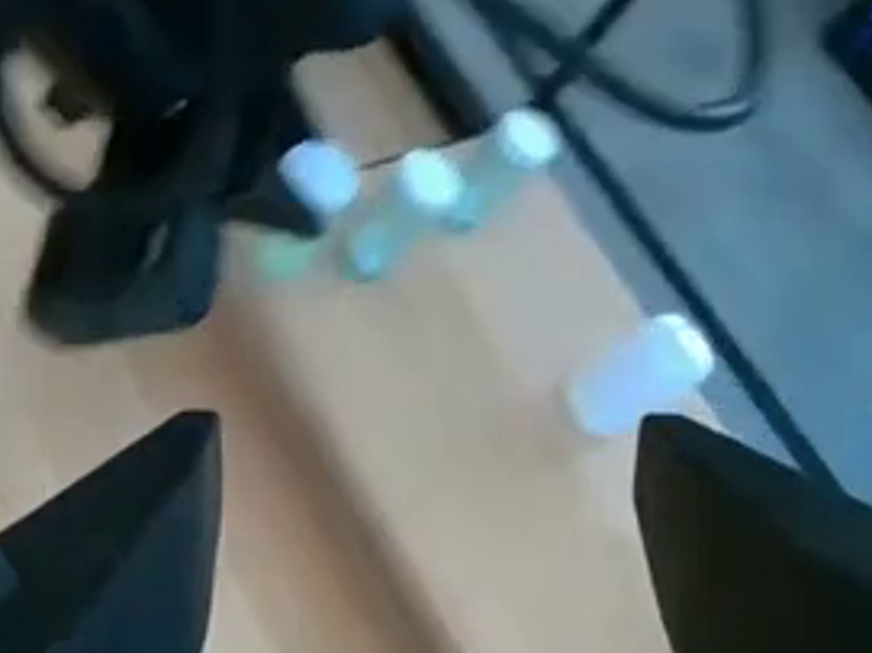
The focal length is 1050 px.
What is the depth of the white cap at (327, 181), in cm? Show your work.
Real span: about 2.8 cm
Opposite edges: (293, 147), (350, 204)
Span in the image = sqrt((350 - 293)^2 + (204 - 147)^2) = 81 px
Distance from the camera = focal length * real span / span in the image = 1050 * 2.8 / 81 = 36.3 cm
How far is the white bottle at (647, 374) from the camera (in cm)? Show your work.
Real span: about 6.3 cm
Opposite edges: (583, 426), (699, 333)
Span in the image = sqrt((699 - 583)^2 + (426 - 333)^2) = 149 px
Distance from the camera = focal length * real span / span in the image = 1050 * 6.3 / 149 = 44.4 cm
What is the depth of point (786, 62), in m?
2.666
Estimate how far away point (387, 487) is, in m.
0.396
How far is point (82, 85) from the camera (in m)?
0.285
